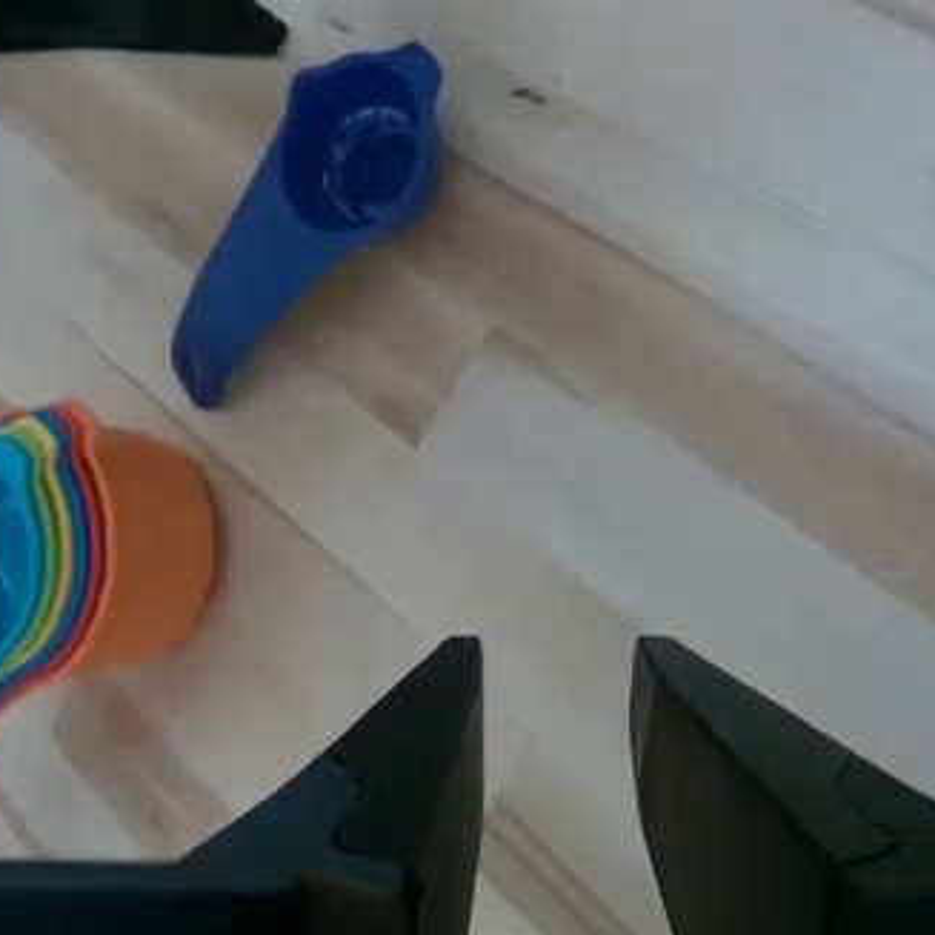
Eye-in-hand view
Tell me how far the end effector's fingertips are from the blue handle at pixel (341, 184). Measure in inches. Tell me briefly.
Approximately 8.7 in.
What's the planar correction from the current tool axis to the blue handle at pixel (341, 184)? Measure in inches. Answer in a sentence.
The gripper should go 2.0 in to the left and 2.1 in up.
